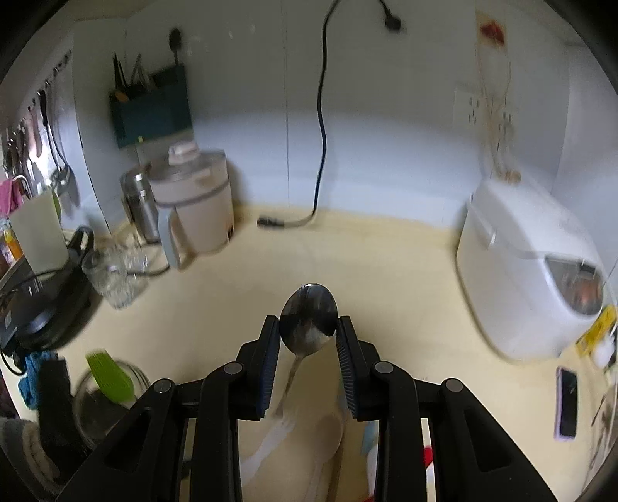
Based on this photo, what's the distance between the spoon seen at <308, 319> and the point at <356, 253> (cm)? -> around 38.3cm
Is the distance from the camera to the point at <486, 303> greater than the distance to the spoon seen at <308, 319>? -> yes
Is the point at <215, 168> further back in the scene than the point at <479, 363>? -> yes
What's the camera's distance to the point at <179, 126> (cm)? -> around 39.9cm
What distance separates the point at <196, 241> from the camera (cm)? -> around 44.5cm
